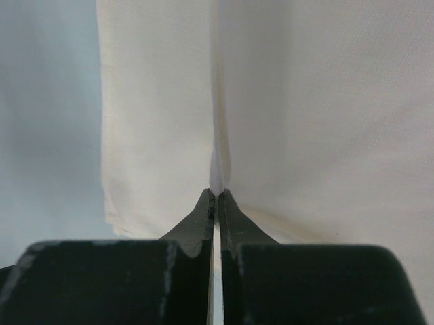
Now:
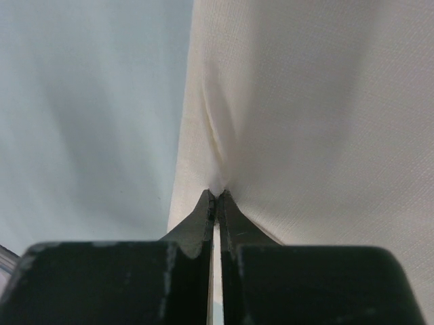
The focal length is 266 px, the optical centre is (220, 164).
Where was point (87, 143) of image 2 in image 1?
[24, 109]
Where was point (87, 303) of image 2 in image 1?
on the gripper
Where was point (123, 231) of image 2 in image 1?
[61, 195]
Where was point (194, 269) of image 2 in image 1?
on the gripper
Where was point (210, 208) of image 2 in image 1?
on the gripper
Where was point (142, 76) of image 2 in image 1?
[66, 39]
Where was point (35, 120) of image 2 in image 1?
out of view
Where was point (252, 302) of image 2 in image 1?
on the gripper
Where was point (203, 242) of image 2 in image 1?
on the gripper
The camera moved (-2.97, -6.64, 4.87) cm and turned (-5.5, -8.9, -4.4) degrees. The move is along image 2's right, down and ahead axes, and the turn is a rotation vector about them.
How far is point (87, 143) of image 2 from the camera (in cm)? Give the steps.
Same point in image 1: (24, 109)
Lens distortion: small
Corrected for the turn = (24, 109) rotated by (5.5, 8.9, 4.4) degrees = (83, 76)
Parallax in y = 76 − 143 = -67 px
Pixels from centre = 76 − 164 = -88 px
Depth = (focal length × move down − pixels from centre × move ahead) ÷ parallax = (266 × (-6.64) − (-88) × 4.87) ÷ (-67) = (-1766.24 − (-428.56)) ÷ (-67) = -1337.68 ÷ (-67) = 20.0 cm
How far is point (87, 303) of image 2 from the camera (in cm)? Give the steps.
Same point in image 1: it moves with the camera, so can't triangulate
Depth ≈ 3.0 cm
